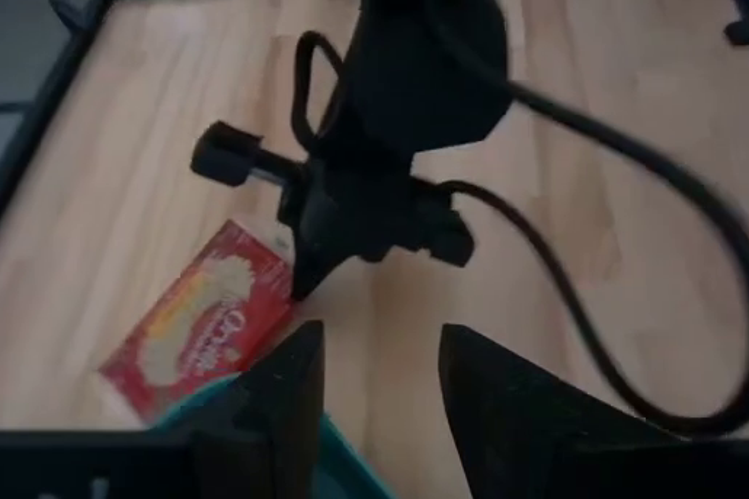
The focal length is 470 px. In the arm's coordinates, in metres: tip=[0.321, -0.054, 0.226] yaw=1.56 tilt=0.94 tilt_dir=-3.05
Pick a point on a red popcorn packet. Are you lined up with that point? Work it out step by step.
Red popcorn packet: pixel (199, 339)
Where the gripper would land, going straight down: (414, 492)
Error right in the picture ≈ -0.151 m
Error up in the picture ≈ 0.103 m
Picture right, in the arm's axes = (cos(yaw), sin(yaw)) = (cos(1.56), sin(1.56)) = (0.011, 1.000)
Picture up, in the arm's axes = (-sin(yaw), cos(yaw)) = (-1.000, 0.011)
Move = error right × picture right + error up × picture up = -0.151 × (0.011, 1.000) + 0.103 × (-1.000, 0.011) = (-0.105, -0.150) m
New position = tip + move = (0.321, -0.054) + (-0.105, -0.150) = (0.216, -0.204) m
Distance to move = √((-0.105)² + (-0.150)²) = 0.183 m
Lined up (within 0.02 m)? 0.183 ≥ 0.02, so no
